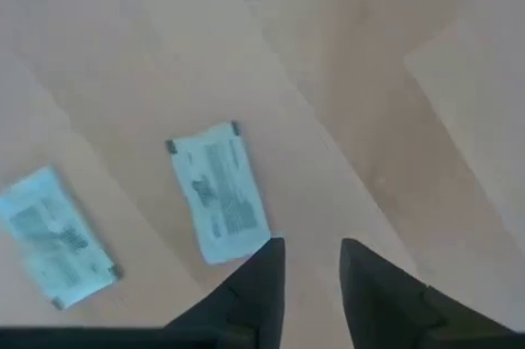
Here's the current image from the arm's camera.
length of the pale green packet at (70, 266): 6.0 centimetres
the pale green packet at (70, 266) physical width: 3.3 centimetres
viewer distance to the pale green packet at (70, 266): 16.8 centimetres
